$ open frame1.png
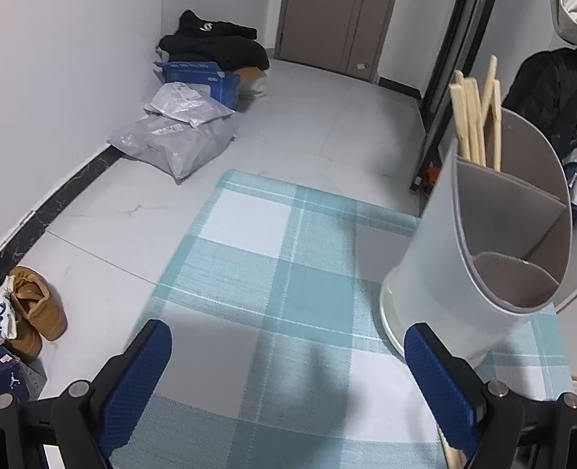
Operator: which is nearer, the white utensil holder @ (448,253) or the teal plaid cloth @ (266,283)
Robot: The white utensil holder
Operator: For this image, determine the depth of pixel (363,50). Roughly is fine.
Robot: Around 2.08 meters
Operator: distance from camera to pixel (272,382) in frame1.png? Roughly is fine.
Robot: Around 0.19 meters
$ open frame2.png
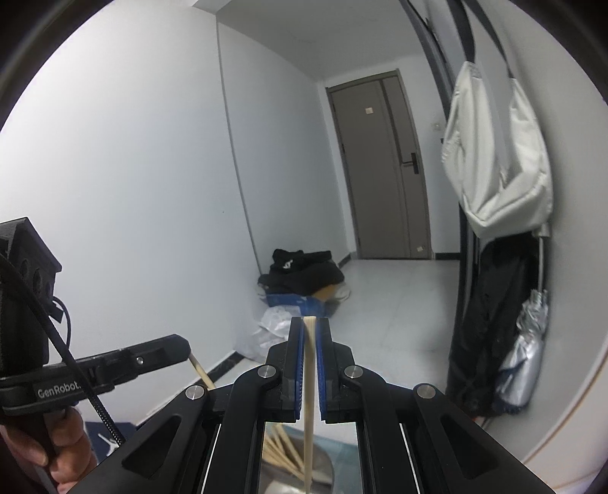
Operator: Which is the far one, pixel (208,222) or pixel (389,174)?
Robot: Pixel (389,174)
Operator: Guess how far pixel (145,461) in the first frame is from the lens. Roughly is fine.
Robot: Around 0.13 meters
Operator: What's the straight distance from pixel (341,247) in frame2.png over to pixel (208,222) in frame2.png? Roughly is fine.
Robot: Around 1.64 meters
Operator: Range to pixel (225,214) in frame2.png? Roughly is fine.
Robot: Around 1.24 meters
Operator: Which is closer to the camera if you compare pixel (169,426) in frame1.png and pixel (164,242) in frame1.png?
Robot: Pixel (169,426) in frame1.png
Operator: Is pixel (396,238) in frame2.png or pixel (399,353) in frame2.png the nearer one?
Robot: Pixel (399,353) in frame2.png
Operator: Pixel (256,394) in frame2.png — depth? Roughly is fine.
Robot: Around 0.07 meters
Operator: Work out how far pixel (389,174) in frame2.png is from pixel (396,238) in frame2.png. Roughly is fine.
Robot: Around 0.68 meters
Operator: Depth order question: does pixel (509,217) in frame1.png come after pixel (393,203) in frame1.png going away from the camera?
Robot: No
